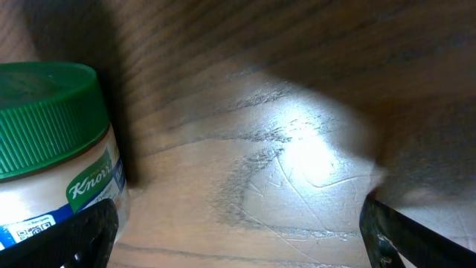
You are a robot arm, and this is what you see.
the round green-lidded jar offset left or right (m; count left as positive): +0.062
